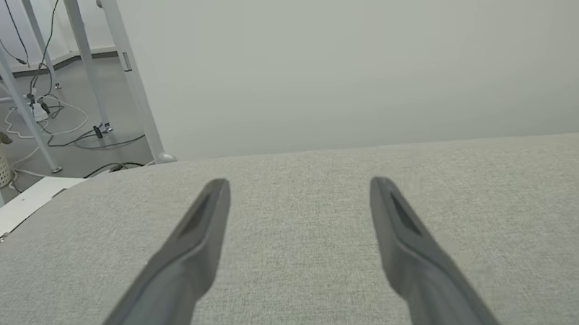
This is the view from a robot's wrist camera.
Input: How distant is the surface at (347, 316) from the surface at (383, 16)?
Output: 49.1 cm
Input: Which has the larger depth value, the surface at (383, 16) or the surface at (347, 316)?
Output: The surface at (383, 16)
Input: Which is at a greater distance from the camera, the surface at (497, 203) or the surface at (416, 33)?
Output: The surface at (416, 33)
